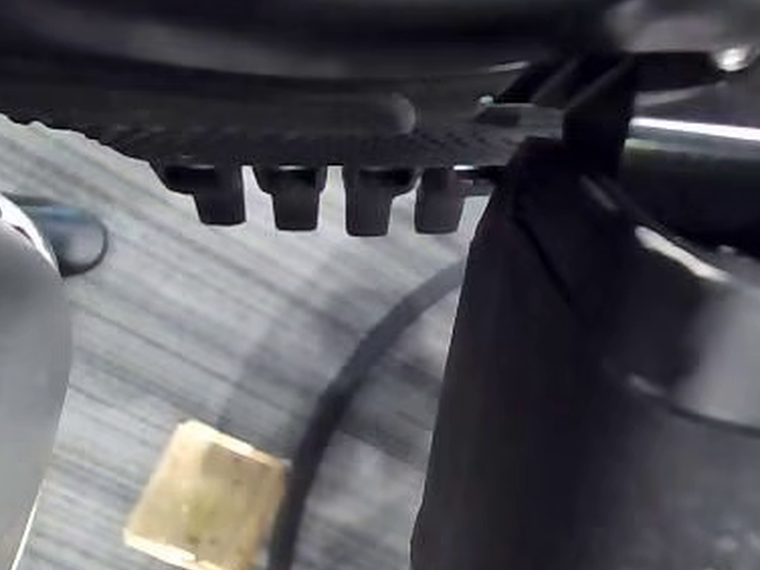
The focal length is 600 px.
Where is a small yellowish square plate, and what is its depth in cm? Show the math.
Location: (211, 500)
Edges: (152, 476), (268, 534)
Size in pixels = √((268 − 152)² + (534 − 476)²) = 130 px
True size ≈ 13.0 cm
Depth = focal length × true size / size in pixels = 600 × 13.0 / 130 = 60.0 cm
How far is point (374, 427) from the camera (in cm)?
64.2
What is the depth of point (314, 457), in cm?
62.4
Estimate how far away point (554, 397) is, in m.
0.049
